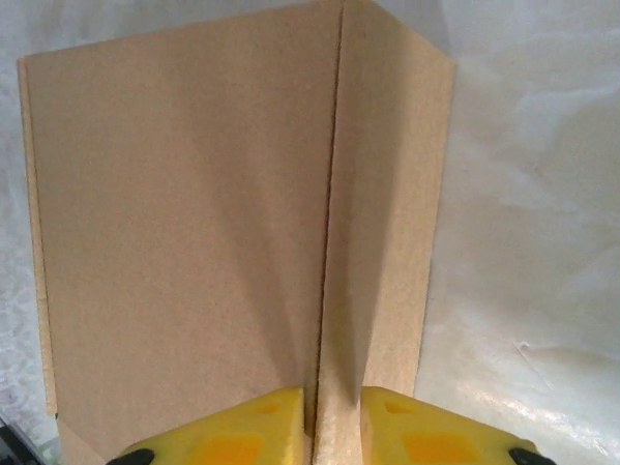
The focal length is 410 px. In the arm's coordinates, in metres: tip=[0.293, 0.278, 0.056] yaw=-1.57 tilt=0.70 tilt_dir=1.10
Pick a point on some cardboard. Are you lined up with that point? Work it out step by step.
Cardboard: pixel (180, 149)
Where the gripper would land, going straight down: (334, 406)
Gap right in the picture ≈ -0.042 m
Gap up in the picture ≈ 0.059 m
Picture right, in the arm's axes = (cos(yaw), sin(yaw)) = (cos(-1.57), sin(-1.57)) = (0.001, -1.000)
Picture up, in the arm's axes = (-sin(yaw), cos(yaw)) = (1.000, 0.001)
Move = gap right × picture right + gap up × picture up = -0.042 × (0.001, -1.000) + 0.059 × (1.000, 0.001) = (0.059, 0.042) m
Target = tip + move = (0.293, 0.278) + (0.059, 0.042) = (0.352, 0.320) m
Length of the move = √(0.059² + 0.042²) = 0.072 m
Lined up (within 0.02 m)? 0.072 ≥ 0.02, so no
